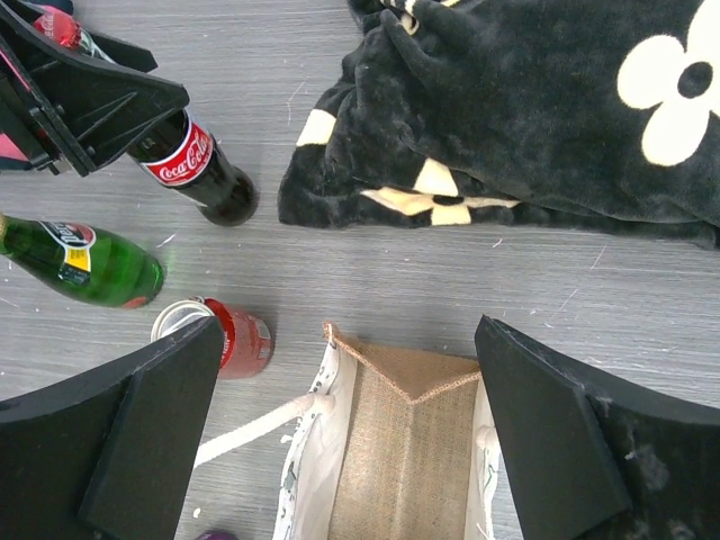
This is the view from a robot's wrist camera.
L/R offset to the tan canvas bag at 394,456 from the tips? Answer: 3.8 centimeters right
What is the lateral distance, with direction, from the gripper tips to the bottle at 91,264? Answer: 21.4 centimeters left
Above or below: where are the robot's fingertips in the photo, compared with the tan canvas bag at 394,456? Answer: above
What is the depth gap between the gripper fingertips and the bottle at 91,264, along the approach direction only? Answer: 15.6 centimeters
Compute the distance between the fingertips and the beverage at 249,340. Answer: 23.1 centimeters
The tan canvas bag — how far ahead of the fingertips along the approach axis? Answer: 4.7 centimeters
